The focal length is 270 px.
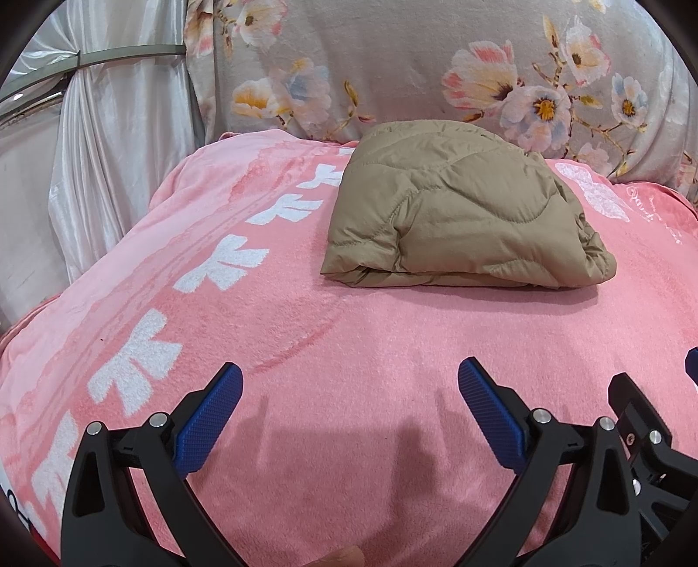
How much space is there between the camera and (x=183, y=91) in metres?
0.472

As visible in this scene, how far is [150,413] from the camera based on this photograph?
0.136 m

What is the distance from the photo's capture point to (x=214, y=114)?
0.560 metres

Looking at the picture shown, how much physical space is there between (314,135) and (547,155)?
0.643m

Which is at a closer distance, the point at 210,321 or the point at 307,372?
the point at 307,372

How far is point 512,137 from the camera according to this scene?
0.496 meters

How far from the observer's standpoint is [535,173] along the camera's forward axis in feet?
0.578

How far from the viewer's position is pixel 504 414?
69mm

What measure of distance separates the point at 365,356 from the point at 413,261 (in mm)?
80

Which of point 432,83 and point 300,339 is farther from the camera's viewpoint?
point 432,83

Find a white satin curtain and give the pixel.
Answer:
(109, 153)

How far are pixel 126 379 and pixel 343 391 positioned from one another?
184 millimetres

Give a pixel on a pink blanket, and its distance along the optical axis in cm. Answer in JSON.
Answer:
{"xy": [332, 349], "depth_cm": 18.0}

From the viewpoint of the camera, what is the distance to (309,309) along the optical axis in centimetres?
21.4

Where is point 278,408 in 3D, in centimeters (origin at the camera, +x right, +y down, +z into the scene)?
(-4.2, 7.6, 14.6)

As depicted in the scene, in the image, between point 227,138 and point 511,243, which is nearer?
point 511,243

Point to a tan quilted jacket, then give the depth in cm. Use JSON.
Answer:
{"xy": [463, 210], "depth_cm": 17.8}

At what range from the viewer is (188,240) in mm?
357

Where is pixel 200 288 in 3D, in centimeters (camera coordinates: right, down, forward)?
(-15.4, 0.5, 24.9)

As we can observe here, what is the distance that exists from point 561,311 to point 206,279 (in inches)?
13.54
